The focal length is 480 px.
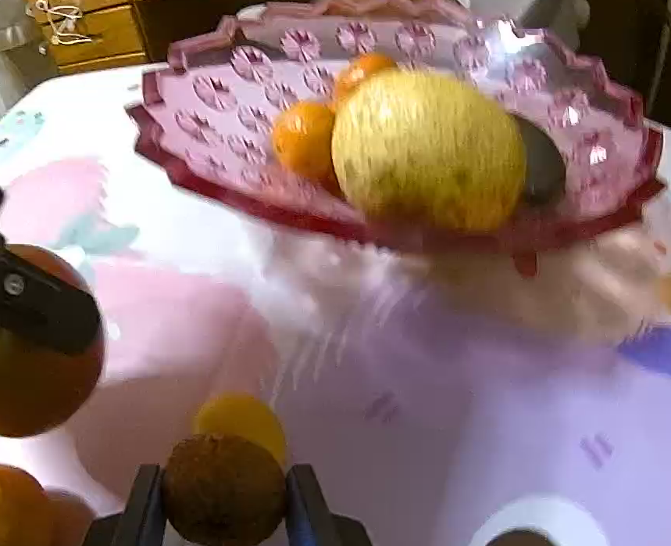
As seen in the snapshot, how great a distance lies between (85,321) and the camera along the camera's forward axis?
11.2cm

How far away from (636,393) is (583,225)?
8.9 centimetres

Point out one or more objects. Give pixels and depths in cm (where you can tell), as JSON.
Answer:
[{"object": "pink plate", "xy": [192, 159]}, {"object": "big yellow fruit", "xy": [426, 159], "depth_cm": 14.8}, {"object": "small brown fruit", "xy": [223, 492], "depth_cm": 9.7}]

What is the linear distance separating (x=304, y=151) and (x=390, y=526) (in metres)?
0.176

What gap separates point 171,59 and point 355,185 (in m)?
0.165

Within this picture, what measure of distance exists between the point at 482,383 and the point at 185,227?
0.170 meters

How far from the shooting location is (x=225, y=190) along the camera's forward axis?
162 millimetres

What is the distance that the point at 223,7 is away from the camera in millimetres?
1372

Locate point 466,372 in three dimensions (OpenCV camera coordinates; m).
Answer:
(0.055, 0.038, 0.189)

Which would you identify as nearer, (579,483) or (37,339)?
(37,339)

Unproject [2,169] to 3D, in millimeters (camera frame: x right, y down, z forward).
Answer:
(-264, -98, 318)

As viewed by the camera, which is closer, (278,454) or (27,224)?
(278,454)

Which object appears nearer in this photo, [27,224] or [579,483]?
[579,483]

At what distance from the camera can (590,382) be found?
185mm

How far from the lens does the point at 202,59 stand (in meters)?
0.269

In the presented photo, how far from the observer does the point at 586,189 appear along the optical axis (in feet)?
0.691

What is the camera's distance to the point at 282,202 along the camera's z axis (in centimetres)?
15.2

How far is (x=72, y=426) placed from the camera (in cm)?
17.1
